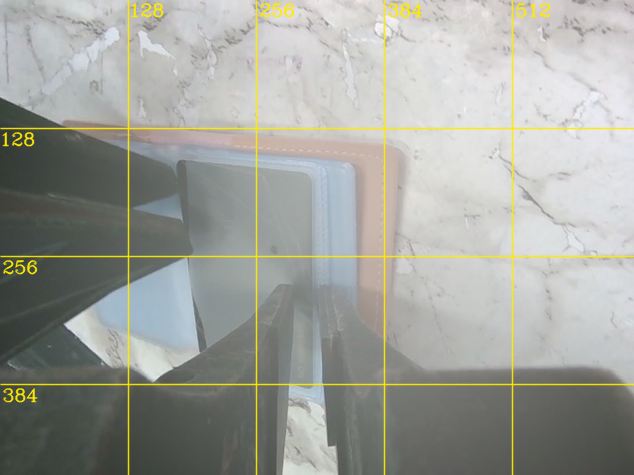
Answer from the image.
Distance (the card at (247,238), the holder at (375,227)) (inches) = 1.9
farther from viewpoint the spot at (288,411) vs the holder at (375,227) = spot at (288,411)
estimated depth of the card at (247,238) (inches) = 6.2
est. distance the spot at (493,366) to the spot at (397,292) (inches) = 1.5
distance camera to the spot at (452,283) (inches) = 5.3
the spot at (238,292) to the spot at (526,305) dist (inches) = 4.0
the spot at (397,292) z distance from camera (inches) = 5.7
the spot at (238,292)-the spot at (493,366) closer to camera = spot at (493,366)
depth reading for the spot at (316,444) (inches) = 7.2
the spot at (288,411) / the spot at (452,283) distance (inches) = 3.8
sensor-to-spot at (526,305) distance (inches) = 5.0
